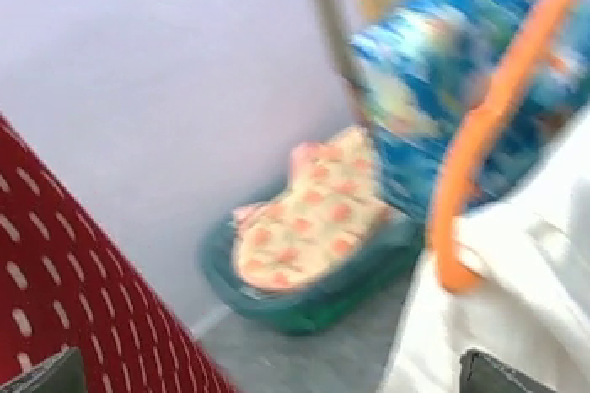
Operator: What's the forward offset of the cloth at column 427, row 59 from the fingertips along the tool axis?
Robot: around 7.0 inches
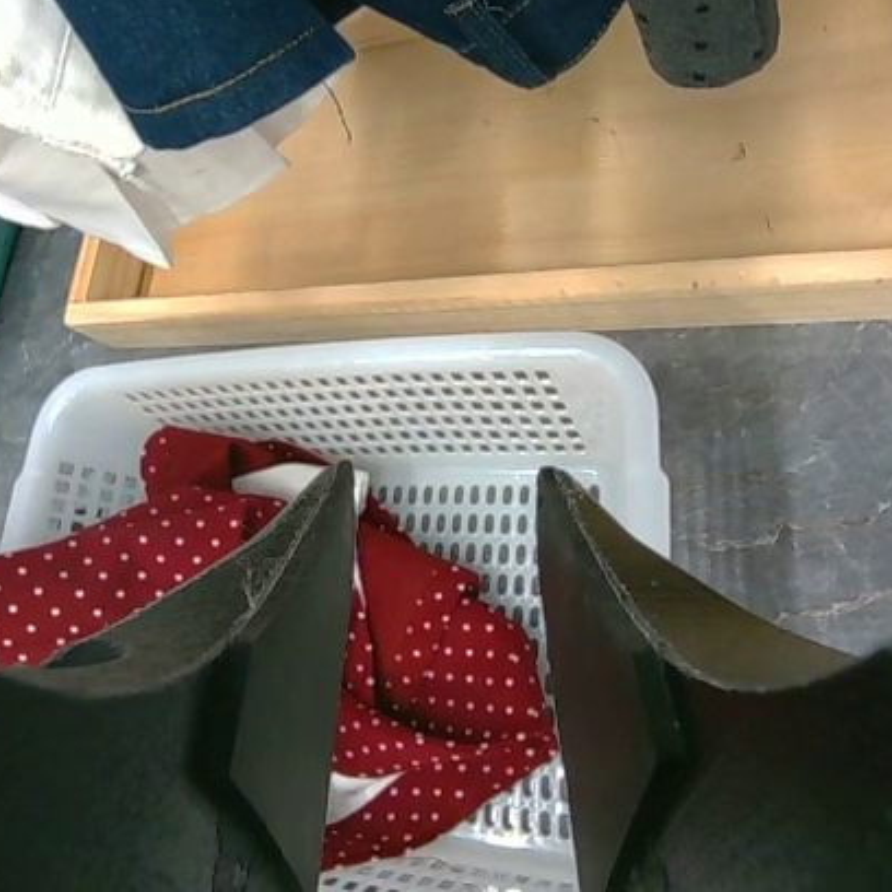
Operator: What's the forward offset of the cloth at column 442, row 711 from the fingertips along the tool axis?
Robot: around 2.6 inches
